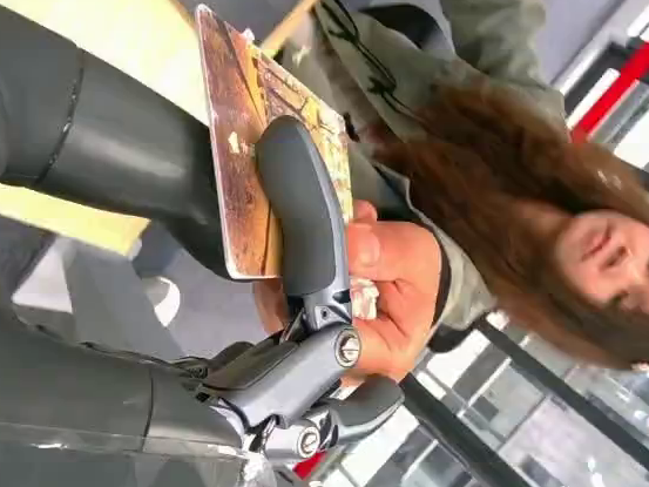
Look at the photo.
> Report the depth value at point x=97, y=330. [m] No need to be exact.
It's roughly 1.3 m from the lens.
> Assess if point x=180, y=27 is at a larger distance from the camera than point x=90, y=258.
No.
> Please compute the straight-line distance between point x=97, y=330 and point x=130, y=22. [m] No need to be exact.
1.1 m or so.
